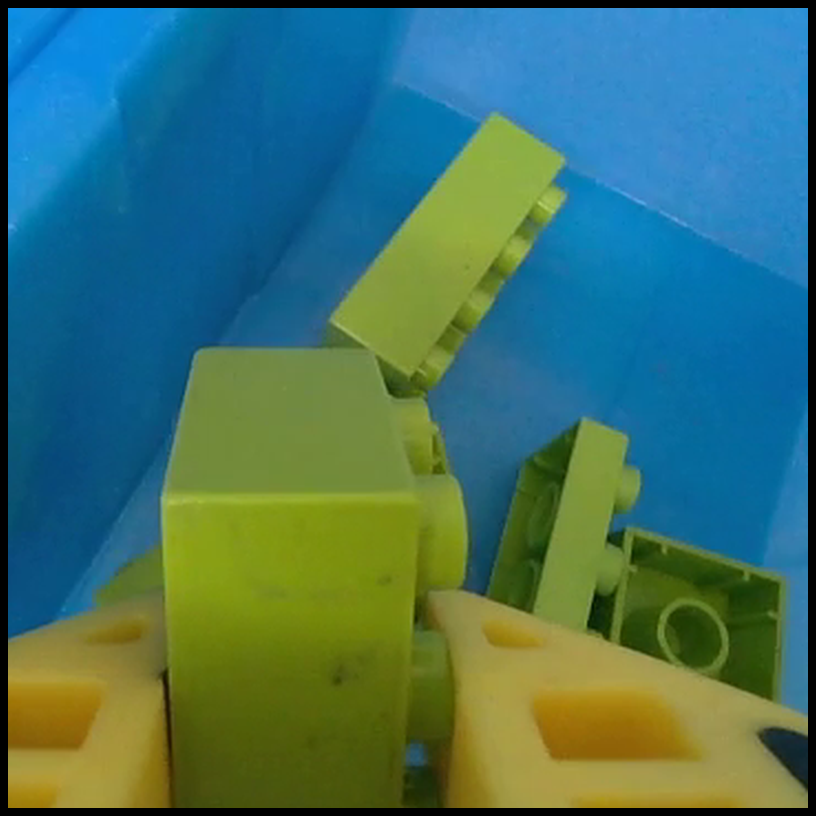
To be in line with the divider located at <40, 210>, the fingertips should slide 2.6 cm to the left.
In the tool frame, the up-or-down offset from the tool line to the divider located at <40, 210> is 4.4 cm up.
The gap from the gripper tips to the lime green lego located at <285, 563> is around 3.1 cm.
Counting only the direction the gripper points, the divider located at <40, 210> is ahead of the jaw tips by 1.0 cm.
